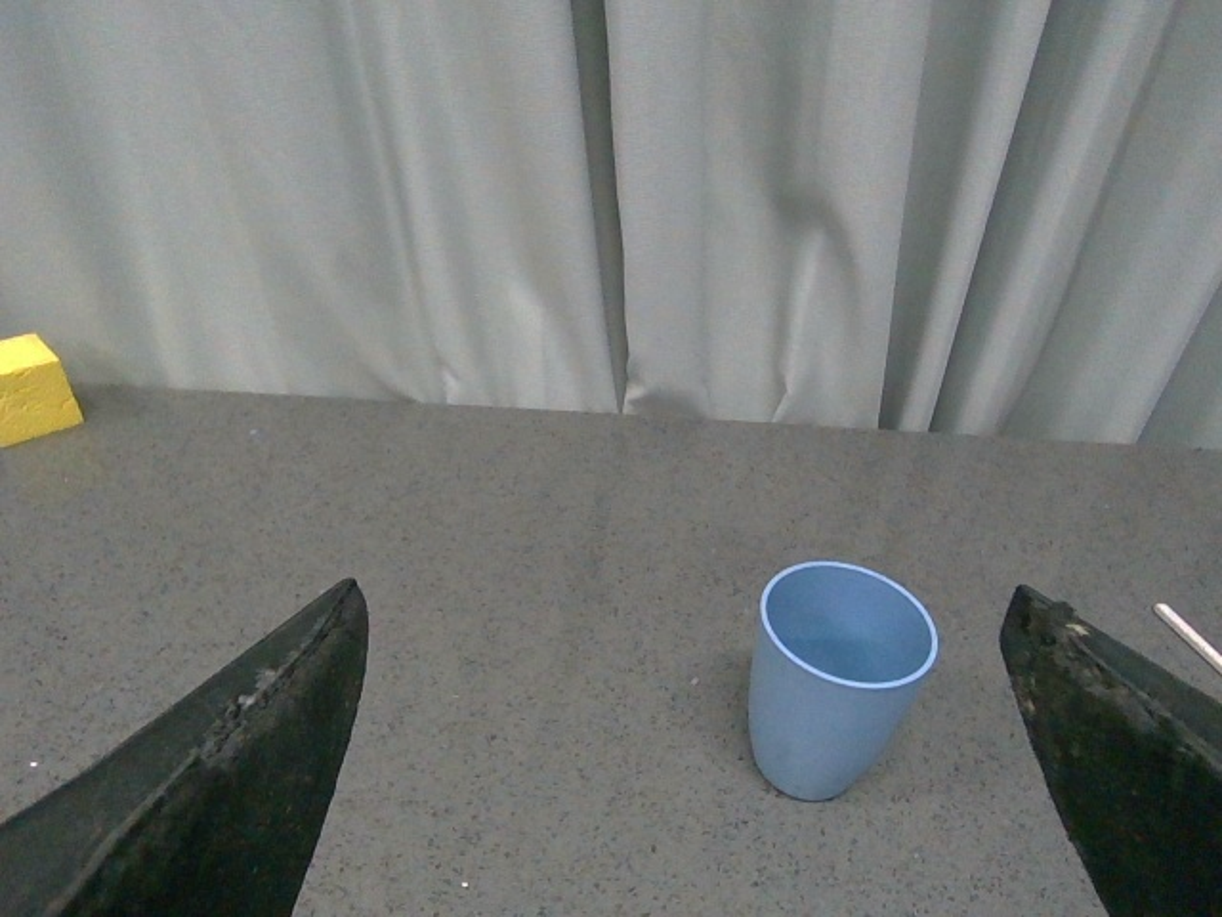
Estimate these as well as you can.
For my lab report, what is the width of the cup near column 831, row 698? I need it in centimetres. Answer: It's about 7.2cm across.
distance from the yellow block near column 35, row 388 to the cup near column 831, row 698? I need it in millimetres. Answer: Approximately 641mm.
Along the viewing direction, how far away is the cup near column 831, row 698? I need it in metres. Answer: The camera is 0.318m from the cup near column 831, row 698.
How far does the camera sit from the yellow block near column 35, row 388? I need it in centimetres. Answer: I'd say 60.3cm.
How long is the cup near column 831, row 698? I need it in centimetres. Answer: Around 11.6cm, longest side.
